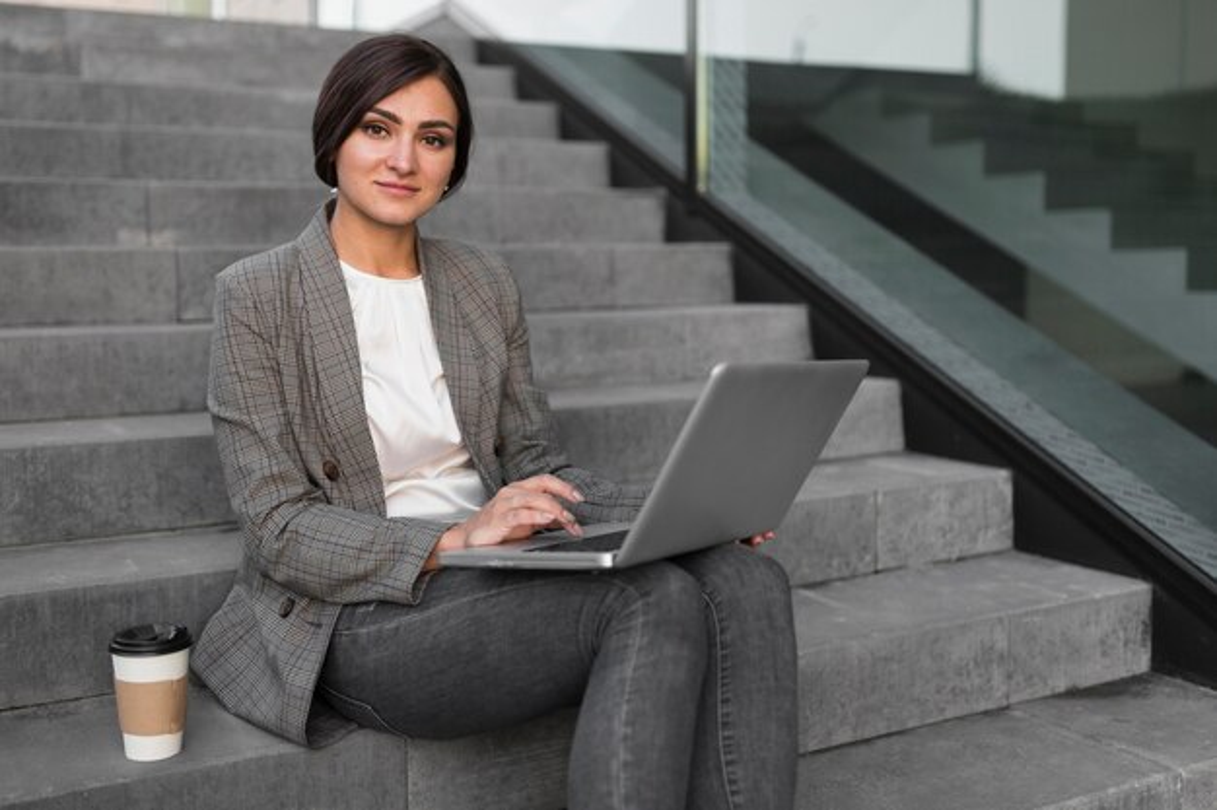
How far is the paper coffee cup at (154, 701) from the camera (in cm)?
165.4
